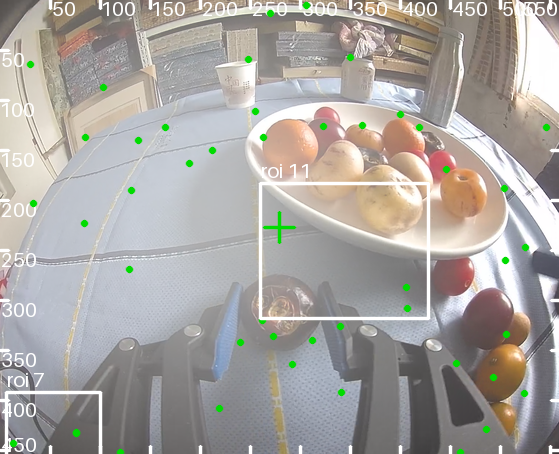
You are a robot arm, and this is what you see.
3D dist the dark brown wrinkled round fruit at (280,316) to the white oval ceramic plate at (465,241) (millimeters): 141
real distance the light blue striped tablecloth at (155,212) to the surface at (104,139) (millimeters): 350
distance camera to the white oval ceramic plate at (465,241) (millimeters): 122
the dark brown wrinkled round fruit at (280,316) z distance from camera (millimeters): 98
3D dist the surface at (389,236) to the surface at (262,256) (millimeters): 84
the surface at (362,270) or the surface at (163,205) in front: surface at (362,270)
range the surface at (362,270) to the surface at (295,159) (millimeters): 94
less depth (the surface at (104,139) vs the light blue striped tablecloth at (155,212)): light blue striped tablecloth at (155,212)
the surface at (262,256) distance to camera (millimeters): 147
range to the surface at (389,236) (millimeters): 130
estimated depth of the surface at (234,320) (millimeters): 94
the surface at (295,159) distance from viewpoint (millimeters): 165
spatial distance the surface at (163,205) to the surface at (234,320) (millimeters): 143
